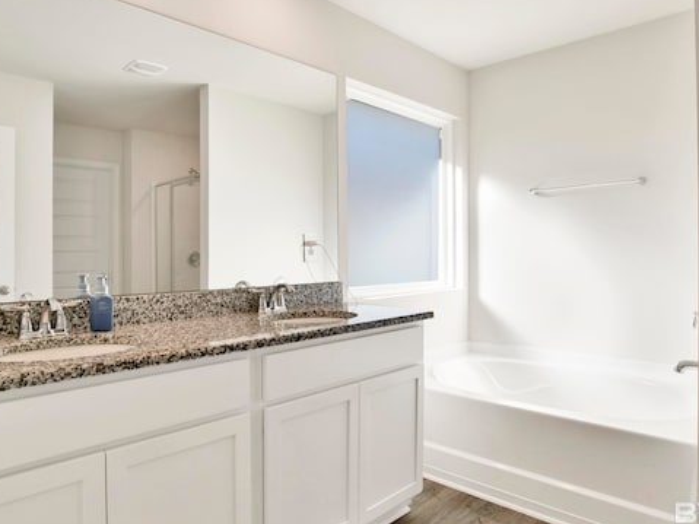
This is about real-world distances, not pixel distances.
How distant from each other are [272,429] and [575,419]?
54.6 inches

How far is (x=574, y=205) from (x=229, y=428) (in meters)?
2.61

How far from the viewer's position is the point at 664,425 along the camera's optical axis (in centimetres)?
223

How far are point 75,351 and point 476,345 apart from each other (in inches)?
111

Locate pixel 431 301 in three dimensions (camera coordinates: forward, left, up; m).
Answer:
(3.38, -0.52, -0.25)

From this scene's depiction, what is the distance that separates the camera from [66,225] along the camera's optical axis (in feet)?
5.51

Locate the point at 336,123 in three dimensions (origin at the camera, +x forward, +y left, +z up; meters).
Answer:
(2.62, 0.07, 0.71)

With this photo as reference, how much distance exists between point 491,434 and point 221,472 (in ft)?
4.92

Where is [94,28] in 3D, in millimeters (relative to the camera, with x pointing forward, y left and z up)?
(1732, 901, 824)

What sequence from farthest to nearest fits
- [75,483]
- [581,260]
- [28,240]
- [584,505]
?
[581,260] > [584,505] > [28,240] > [75,483]

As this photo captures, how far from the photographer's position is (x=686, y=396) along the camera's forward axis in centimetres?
282

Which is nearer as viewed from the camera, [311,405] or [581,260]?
[311,405]

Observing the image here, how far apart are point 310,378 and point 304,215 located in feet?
3.39

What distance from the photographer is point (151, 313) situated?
187 cm

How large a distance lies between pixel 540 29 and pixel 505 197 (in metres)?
1.04

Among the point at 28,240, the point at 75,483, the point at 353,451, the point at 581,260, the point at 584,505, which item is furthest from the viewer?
the point at 581,260

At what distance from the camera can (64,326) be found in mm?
1563

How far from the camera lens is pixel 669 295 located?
2.98 m

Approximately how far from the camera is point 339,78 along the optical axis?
8.61ft

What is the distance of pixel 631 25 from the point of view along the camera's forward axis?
298cm

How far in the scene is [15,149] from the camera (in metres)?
1.55

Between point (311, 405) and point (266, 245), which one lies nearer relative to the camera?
point (311, 405)
